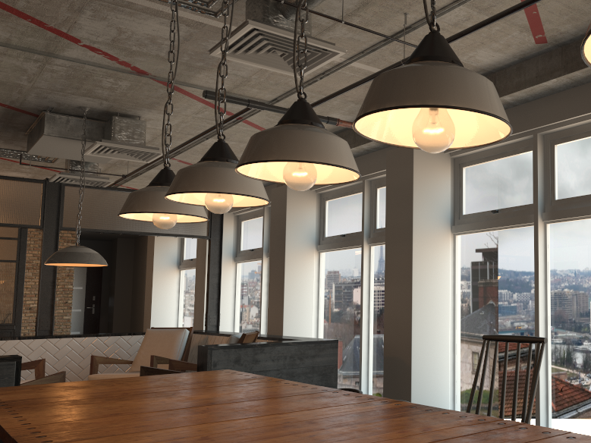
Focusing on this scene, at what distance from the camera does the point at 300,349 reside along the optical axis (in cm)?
596

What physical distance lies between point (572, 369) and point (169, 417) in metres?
3.45

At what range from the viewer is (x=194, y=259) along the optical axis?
13044 millimetres

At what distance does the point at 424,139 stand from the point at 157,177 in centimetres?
200

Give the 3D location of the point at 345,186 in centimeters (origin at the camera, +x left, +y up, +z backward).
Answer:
(-61, 43, -813)

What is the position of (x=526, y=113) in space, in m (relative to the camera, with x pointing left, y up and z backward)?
(-1.89, 0.94, -5.13)

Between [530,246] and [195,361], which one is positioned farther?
[195,361]

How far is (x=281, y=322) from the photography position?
8349 mm

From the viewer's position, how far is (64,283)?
14.0 meters

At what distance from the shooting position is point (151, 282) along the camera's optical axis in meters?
13.5

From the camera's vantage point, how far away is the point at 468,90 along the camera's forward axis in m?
1.28

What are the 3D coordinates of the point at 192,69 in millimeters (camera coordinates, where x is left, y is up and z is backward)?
(788, 1250, -5847)

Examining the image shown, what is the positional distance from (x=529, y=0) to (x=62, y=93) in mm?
4861

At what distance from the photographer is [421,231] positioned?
5922mm

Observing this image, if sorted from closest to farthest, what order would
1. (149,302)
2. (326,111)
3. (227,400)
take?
(227,400) → (326,111) → (149,302)

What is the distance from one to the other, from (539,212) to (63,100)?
464cm

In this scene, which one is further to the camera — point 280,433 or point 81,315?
point 81,315

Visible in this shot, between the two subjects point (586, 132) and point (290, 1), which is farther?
point (586, 132)

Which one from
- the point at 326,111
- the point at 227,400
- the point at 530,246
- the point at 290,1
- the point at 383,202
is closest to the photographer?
the point at 227,400

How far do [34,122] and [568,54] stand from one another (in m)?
5.73

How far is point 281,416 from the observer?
2.24 m

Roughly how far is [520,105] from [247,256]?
6250mm

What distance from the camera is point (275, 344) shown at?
5.87 metres
